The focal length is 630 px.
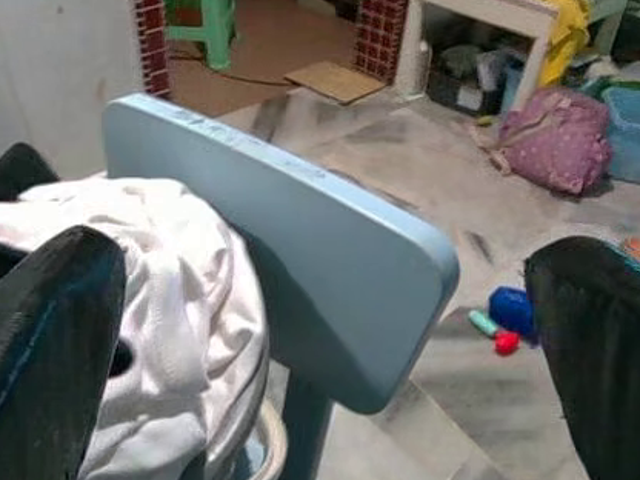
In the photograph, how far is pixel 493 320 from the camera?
1314 mm

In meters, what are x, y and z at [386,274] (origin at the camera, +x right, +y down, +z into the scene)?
(0.049, 0.025, 0.466)

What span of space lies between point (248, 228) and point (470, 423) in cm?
76.3

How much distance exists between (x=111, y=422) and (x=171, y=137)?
11.75 inches

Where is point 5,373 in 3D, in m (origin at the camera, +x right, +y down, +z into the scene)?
(-0.032, 0.013, 0.062)

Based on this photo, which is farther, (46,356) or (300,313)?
(300,313)

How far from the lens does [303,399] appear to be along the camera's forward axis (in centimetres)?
60.3

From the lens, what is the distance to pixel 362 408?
1.769 ft

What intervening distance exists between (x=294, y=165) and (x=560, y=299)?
1.355 feet

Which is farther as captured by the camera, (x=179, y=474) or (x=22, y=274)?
(x=179, y=474)

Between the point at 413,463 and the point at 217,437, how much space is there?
0.764 m

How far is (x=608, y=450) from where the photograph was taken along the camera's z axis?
0.084 meters

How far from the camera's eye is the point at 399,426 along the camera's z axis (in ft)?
3.670

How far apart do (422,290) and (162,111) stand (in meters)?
0.289

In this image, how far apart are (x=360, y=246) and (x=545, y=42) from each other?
4.728 feet

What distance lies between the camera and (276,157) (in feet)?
1.659

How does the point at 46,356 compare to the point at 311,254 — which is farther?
the point at 311,254

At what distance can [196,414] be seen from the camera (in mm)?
352

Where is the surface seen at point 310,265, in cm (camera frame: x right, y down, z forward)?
(-0.9, 2.0, 51.0)

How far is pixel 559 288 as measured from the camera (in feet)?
0.301

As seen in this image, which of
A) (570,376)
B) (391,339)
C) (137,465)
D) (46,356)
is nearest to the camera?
(46,356)

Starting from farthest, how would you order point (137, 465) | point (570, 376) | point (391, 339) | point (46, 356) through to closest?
1. point (391, 339)
2. point (137, 465)
3. point (570, 376)
4. point (46, 356)

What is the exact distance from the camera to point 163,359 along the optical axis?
344mm
